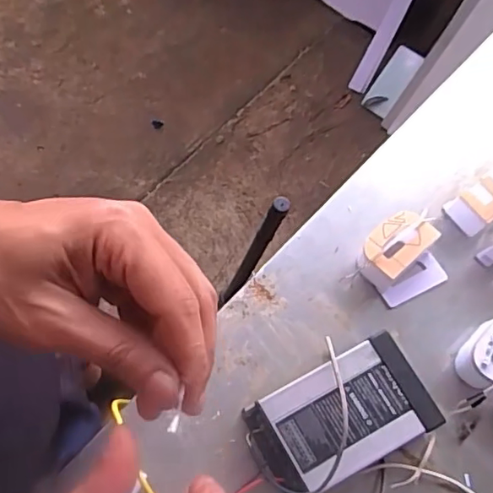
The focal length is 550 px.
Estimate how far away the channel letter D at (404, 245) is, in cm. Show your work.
Edge pixels: (427, 220), (368, 280)
Real size ≈ 9.9 cm
Size in the image = sqrt((427 - 368)^2 + (280 - 220)^2) = 84 px
Depth = focal length * real size / size in the image = 550 * 9.9 / 84 = 64.8 cm
